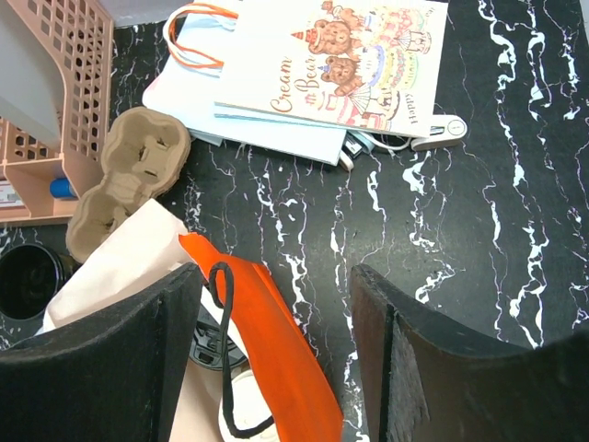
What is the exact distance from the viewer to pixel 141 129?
1.765 ft

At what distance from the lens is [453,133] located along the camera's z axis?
0.486 meters

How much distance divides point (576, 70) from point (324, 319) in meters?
0.448

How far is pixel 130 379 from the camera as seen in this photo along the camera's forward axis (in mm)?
85

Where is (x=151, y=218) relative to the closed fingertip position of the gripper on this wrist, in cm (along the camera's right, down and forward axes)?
(-9.4, -2.1, 13.5)

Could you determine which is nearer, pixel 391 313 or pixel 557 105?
pixel 391 313

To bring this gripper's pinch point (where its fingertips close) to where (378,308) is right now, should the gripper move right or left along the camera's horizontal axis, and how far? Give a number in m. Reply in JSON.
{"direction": "right", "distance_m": 0.030}

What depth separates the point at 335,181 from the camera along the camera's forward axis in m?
0.525

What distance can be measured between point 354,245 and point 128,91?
0.405m

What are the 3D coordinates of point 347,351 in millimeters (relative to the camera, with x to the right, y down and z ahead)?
(65, 159, 486)

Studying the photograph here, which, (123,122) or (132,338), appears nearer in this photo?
(132,338)

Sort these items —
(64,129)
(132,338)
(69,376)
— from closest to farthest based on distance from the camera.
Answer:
(69,376), (132,338), (64,129)

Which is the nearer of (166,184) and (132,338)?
(132,338)

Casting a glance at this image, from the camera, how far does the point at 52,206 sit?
0.570 meters

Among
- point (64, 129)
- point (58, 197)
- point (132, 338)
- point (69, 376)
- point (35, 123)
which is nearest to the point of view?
point (69, 376)

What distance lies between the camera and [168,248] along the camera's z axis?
0.991 ft

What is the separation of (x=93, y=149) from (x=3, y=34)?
0.175 metres

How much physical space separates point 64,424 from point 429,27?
0.583m

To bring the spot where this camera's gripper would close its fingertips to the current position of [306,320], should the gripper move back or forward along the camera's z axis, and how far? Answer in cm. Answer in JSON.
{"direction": "forward", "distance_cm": 34.9}

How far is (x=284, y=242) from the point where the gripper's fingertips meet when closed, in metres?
0.372

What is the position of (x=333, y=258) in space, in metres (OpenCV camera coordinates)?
(0.050, 0.047, 0.508)

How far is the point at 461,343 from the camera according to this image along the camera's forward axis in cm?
7.4

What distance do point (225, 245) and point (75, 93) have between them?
285 millimetres

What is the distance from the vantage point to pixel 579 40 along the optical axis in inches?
20.06

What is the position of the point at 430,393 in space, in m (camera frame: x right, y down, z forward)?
(0.023, 0.029, 0.067)

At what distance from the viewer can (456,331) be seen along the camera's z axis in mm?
83

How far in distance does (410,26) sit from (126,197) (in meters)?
0.429
